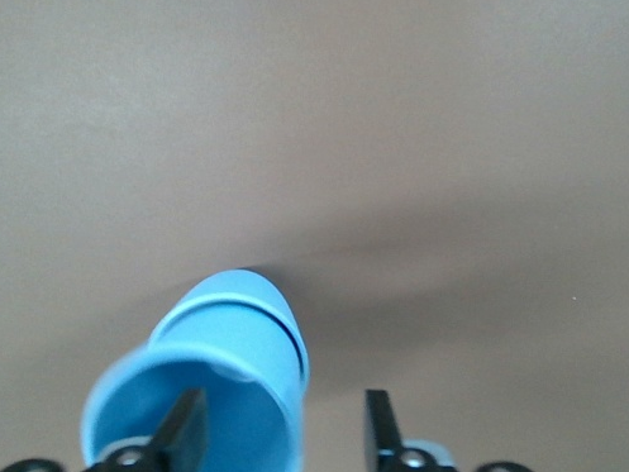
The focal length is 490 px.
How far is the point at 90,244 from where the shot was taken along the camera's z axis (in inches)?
12.60

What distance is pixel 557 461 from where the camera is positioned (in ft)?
1.25

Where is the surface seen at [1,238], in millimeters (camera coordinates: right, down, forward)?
(-200, 2, 314)

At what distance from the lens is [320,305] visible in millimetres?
341

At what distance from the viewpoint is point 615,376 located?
373 millimetres

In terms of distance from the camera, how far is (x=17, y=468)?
0.11 meters

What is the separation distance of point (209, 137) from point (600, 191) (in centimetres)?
27.7

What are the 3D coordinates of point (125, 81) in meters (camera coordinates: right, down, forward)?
(-0.118, -0.096, 0.306)

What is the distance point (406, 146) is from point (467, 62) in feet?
0.22

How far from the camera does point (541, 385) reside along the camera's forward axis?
0.37 metres

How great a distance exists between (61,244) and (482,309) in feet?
0.96

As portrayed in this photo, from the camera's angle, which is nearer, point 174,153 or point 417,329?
point 174,153

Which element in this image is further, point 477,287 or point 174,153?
point 477,287

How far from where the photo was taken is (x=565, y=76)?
332mm

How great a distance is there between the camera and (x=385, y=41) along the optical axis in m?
0.32

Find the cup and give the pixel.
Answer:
(211, 401)

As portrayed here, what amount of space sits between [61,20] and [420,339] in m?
0.31
